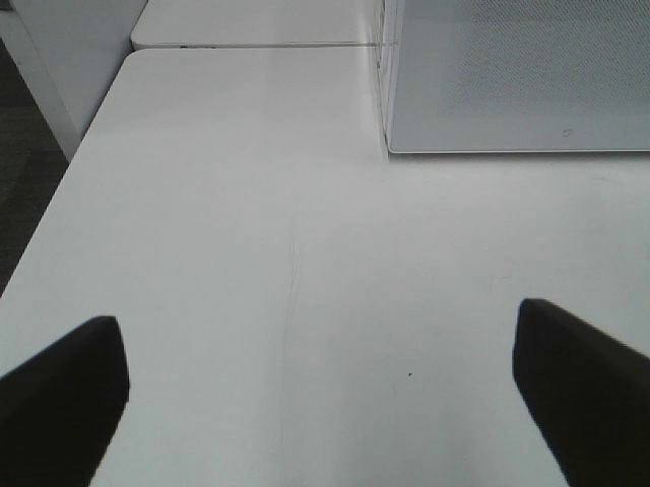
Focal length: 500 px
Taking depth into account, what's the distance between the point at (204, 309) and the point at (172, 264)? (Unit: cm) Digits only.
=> 6.2
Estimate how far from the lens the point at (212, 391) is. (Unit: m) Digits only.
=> 0.384
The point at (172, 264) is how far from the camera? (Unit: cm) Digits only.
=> 46.6
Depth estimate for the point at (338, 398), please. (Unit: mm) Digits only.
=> 378
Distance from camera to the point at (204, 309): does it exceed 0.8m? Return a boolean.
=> false
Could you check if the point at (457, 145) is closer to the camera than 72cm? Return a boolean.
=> true
